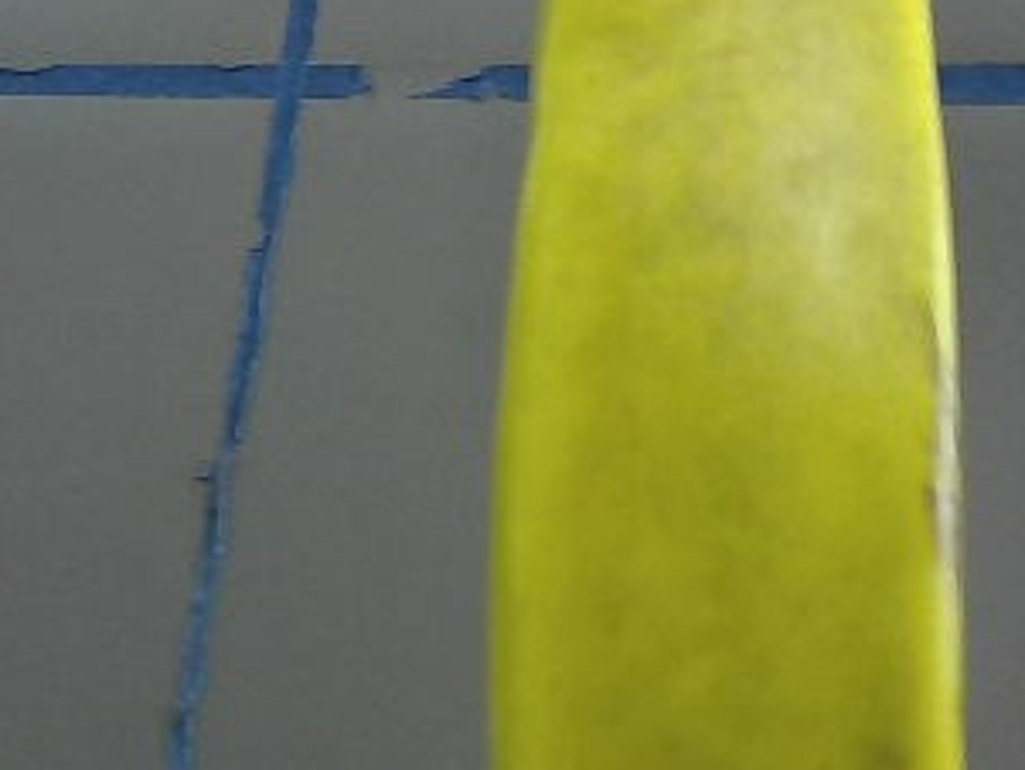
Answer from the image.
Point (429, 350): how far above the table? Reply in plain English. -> It's 0.0 cm up.
